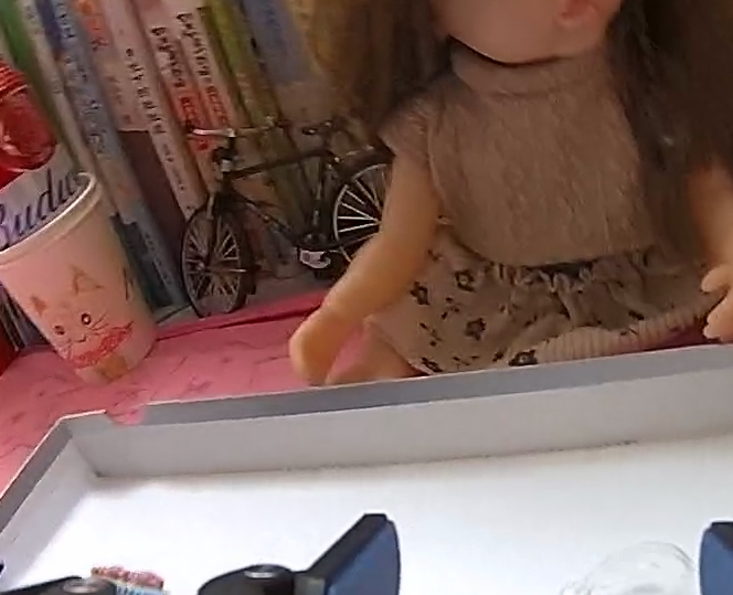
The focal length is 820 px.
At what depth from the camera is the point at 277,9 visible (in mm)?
425

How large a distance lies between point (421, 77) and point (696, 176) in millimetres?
105

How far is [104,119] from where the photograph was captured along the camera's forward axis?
1.521 ft

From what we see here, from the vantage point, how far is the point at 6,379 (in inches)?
20.14

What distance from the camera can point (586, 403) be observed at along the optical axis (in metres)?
0.253

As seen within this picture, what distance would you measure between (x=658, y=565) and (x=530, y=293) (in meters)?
0.137

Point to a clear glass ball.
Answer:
(640, 594)

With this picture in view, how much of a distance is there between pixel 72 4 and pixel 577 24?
309mm

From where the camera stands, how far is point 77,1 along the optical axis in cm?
43.3

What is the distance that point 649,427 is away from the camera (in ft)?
0.817

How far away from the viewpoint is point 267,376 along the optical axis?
39.4cm

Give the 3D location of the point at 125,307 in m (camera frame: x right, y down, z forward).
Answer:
(-0.135, 0.004, 0.445)

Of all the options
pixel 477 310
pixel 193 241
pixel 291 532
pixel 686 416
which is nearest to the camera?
pixel 686 416

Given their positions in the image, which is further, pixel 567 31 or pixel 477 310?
pixel 477 310

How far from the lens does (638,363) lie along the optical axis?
9.57 inches

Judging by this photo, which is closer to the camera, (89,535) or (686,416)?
(686,416)

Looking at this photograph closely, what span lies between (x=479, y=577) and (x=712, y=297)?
13.0cm

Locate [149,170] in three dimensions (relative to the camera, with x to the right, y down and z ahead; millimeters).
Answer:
(-132, -75, 478)

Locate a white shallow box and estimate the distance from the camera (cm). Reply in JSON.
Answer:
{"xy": [458, 423], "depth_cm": 27.4}
